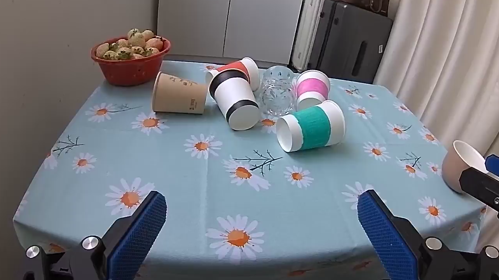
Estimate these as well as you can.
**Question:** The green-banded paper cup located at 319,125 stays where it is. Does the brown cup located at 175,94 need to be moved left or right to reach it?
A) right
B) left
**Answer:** A) right

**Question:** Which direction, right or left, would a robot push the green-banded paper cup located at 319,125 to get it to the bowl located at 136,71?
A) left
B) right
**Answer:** A) left

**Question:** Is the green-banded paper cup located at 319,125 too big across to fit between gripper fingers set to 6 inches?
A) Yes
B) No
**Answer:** B) No

